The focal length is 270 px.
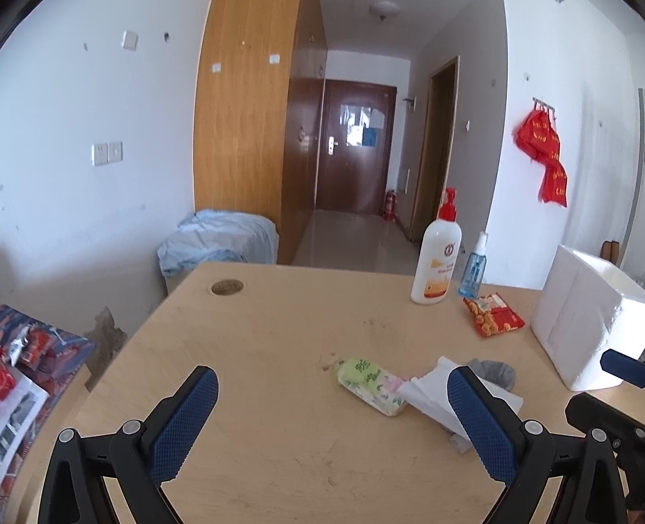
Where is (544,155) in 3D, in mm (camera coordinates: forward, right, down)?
(1153, 1309, -687)

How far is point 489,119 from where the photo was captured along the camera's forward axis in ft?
4.494

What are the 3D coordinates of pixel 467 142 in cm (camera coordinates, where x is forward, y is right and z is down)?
(170.3, 106.5, -92.1)

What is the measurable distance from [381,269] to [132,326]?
1.950 m

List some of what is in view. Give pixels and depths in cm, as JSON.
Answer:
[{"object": "wooden table", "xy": [263, 335], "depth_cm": 35.1}]

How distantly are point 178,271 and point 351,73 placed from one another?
143.24 inches

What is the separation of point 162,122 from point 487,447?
1575mm

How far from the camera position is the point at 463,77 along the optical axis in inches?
65.15

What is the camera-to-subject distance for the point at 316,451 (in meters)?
0.202

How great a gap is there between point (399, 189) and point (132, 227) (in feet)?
11.187

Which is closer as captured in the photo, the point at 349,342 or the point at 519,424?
the point at 519,424

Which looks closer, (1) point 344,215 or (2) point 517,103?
(2) point 517,103

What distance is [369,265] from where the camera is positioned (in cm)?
242.1

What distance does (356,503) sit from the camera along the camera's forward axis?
15.4 centimetres

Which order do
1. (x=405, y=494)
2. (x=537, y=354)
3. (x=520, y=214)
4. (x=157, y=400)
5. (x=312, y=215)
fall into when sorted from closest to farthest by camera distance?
(x=405, y=494), (x=157, y=400), (x=537, y=354), (x=520, y=214), (x=312, y=215)

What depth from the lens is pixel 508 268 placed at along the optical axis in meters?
1.571

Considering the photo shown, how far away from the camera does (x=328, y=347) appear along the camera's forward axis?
1.105ft

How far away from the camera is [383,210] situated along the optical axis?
13.017 ft
